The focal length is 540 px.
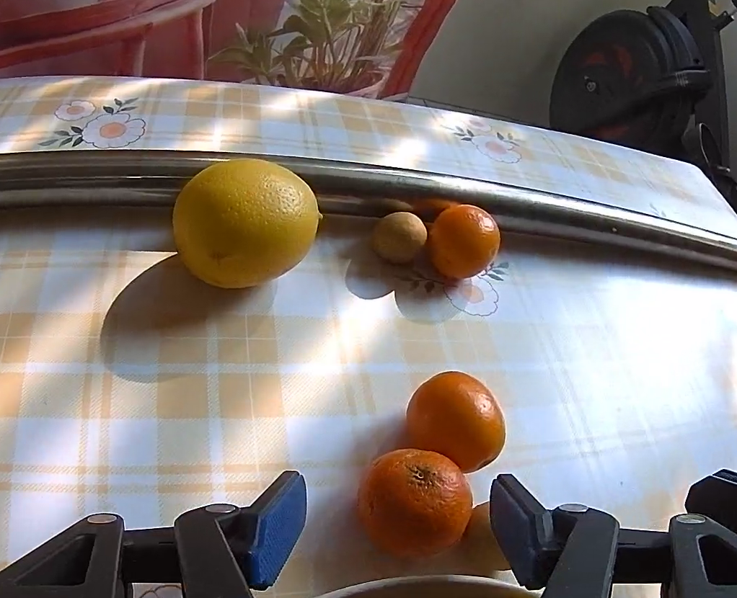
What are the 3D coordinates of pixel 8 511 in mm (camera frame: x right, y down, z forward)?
(-123, 67, 141)

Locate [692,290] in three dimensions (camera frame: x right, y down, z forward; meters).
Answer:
(0.232, -0.011, 0.339)

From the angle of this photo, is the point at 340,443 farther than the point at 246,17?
No

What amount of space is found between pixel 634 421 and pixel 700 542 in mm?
187

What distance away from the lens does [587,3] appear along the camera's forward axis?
118.8cm

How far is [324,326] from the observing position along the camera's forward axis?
0.229m

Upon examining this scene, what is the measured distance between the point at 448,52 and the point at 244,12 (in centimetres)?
79.5

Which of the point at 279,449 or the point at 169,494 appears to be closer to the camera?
the point at 169,494

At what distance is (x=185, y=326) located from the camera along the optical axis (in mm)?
210

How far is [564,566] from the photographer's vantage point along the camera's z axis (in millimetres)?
73

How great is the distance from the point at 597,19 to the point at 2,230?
1.345 m

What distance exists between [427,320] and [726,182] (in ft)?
2.313

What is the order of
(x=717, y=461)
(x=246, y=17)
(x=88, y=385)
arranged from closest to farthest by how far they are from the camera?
(x=88, y=385) → (x=717, y=461) → (x=246, y=17)

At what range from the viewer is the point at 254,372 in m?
0.205

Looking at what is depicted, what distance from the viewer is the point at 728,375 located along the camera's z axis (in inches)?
11.52

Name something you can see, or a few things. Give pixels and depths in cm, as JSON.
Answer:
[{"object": "lemon", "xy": [245, 222], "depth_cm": 19.7}, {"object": "small brown fruit", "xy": [400, 237], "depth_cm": 25.2}, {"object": "metal pole", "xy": [552, 208], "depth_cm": 29.9}, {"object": "exercise bike", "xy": [660, 64], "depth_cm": 94.4}]

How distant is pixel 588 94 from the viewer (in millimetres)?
1152

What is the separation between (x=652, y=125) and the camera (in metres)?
0.984
